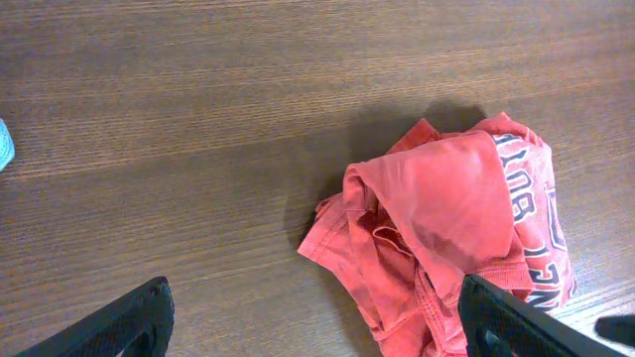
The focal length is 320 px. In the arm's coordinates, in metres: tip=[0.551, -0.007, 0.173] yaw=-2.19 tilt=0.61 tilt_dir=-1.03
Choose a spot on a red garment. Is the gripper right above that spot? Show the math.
Red garment: pixel (442, 214)
Spot straight below the gripper: (257, 238)
Error right in the picture ≈ 0.120 m
Error up in the picture ≈ 0.023 m
Picture right, in the arm's axes = (cos(yaw), sin(yaw)) = (cos(-2.19), sin(-2.19)) = (-0.580, -0.814)
Picture up, in the arm's axes = (-sin(yaw), cos(yaw)) = (0.814, -0.580)
Move = error right * picture right + error up * picture up = 0.120 * (-0.580, -0.814) + 0.023 * (0.814, -0.580) = (-0.051, -0.111) m
Target = tip + move = (0.551, -0.007) + (-0.051, -0.111) = (0.500, -0.118) m
Length of the move = sqrt((-0.051)^2 + (-0.111)^2) = 0.122 m
Lined up (within 0.02 m)? 0.122 >= 0.02, so no
